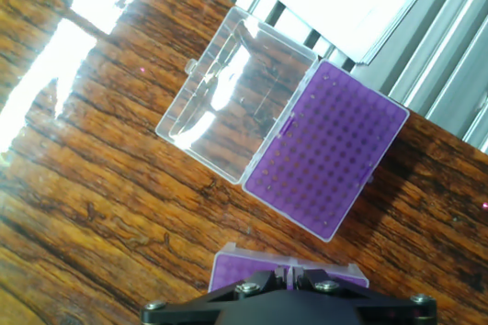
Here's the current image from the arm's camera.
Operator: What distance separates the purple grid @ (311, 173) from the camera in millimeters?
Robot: 327
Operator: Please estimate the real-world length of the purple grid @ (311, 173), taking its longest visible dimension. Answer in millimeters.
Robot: 118
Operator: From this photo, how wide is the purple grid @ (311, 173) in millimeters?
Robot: 78
